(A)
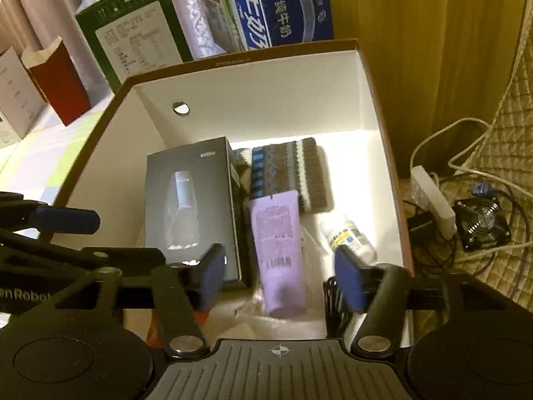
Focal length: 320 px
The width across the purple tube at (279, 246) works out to 3.4 centimetres.
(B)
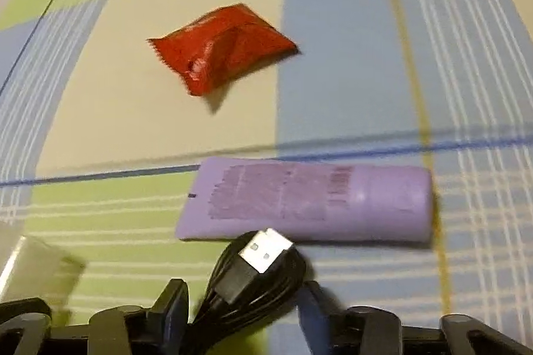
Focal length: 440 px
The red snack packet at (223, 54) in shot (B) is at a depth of 21.7 centimetres.
